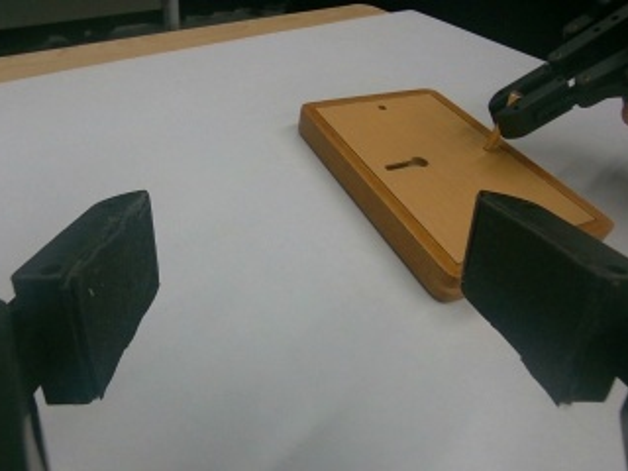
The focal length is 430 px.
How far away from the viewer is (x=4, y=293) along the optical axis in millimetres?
175

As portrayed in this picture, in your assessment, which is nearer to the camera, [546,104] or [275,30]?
[546,104]

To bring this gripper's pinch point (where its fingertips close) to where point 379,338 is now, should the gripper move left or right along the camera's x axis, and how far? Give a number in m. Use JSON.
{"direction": "right", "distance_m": 0.032}

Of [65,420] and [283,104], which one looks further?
[283,104]

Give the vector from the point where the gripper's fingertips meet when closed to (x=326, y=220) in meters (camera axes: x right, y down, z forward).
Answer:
(0.010, -0.004, 0.142)

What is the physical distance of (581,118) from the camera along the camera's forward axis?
42.1 centimetres

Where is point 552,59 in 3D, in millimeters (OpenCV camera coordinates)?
(149, -110, 277)

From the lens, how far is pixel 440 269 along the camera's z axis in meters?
0.209

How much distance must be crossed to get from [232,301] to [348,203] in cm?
10.4

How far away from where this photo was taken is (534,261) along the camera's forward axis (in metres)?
0.085

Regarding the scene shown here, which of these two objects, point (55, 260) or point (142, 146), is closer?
point (55, 260)

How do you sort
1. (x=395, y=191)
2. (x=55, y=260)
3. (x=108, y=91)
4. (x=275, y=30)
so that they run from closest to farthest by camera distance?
(x=55, y=260), (x=395, y=191), (x=108, y=91), (x=275, y=30)

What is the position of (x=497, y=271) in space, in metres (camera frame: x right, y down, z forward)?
(0.040, 0.008, 0.095)

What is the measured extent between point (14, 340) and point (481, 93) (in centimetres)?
45.3

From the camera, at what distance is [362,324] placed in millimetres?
200

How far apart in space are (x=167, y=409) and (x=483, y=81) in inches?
17.32

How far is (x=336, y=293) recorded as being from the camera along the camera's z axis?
21.0 centimetres

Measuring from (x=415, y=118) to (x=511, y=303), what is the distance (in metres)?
0.249

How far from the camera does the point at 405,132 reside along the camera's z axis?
0.300m

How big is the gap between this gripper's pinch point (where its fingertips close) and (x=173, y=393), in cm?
9.7

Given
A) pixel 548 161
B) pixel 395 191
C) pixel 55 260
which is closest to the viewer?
pixel 55 260

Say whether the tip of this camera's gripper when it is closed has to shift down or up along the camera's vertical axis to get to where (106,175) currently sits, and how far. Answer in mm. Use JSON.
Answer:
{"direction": "up", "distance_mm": 31}

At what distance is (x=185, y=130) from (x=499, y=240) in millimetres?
249

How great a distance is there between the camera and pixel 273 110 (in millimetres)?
334

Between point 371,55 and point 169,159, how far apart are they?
28.4 centimetres

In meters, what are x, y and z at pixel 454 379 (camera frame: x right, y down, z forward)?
(0.060, 0.062, 0.187)

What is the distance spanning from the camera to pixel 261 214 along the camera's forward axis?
0.798ft
